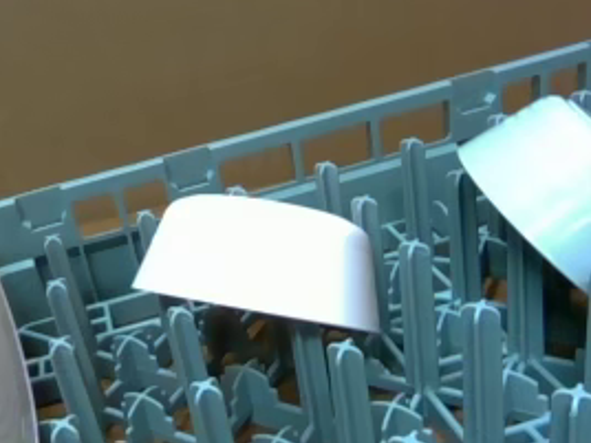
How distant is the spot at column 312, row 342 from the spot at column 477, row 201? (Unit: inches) Close to 5.7 in.
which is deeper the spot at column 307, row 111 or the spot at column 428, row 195 The spot at column 307, row 111 sits farther back.
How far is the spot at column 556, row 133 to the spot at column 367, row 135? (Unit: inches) Around 6.5 in, point to point.
